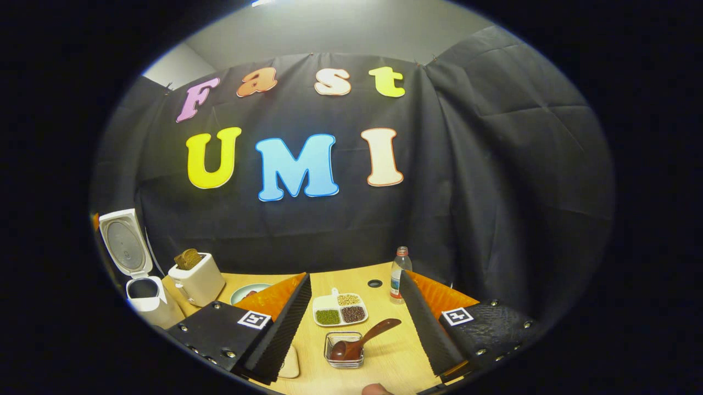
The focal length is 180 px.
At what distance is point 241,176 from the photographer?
2.139 ft

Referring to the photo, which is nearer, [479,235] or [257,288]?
[257,288]

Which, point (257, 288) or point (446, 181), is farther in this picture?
point (446, 181)

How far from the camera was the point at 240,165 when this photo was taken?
647 millimetres

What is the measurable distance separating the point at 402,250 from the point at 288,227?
487mm

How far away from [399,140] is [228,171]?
80.9 cm

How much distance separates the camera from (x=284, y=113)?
675 mm

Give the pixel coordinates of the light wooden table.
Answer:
(384, 357)

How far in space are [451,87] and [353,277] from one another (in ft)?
3.96

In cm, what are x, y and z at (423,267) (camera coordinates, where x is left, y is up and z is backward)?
(-34.3, -37.3, -74.7)

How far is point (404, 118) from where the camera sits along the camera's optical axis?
2.572ft

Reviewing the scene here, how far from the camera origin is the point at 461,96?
634 millimetres

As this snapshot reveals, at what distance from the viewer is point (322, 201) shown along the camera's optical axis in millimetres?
727

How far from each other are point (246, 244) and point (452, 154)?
1069 millimetres

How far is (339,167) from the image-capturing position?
73.4cm

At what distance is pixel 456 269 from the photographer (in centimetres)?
68.2

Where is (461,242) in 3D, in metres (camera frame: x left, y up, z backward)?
(-0.490, -0.217, -0.663)

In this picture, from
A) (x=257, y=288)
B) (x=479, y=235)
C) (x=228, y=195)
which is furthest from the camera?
(x=228, y=195)
